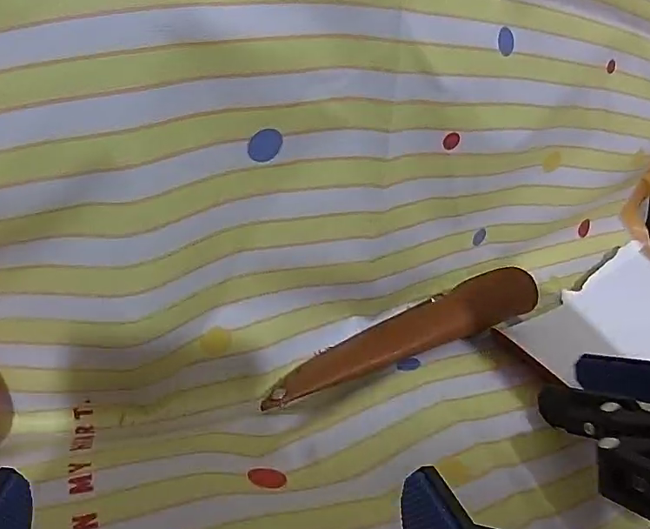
The picture puts point 28,116 at a depth of 15.4 centimeters.
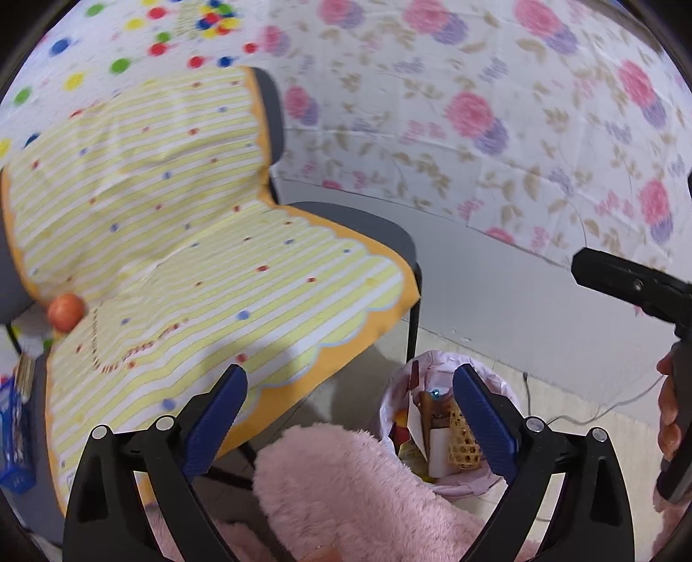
The picture puts point 171,116 at a depth of 33.0 centimeters.
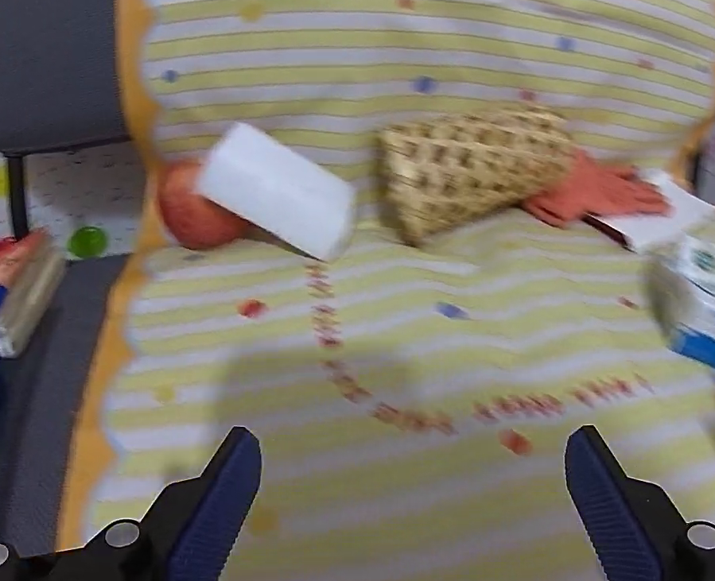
The picture puts point 168,216 at a depth of 33.6 centimeters.
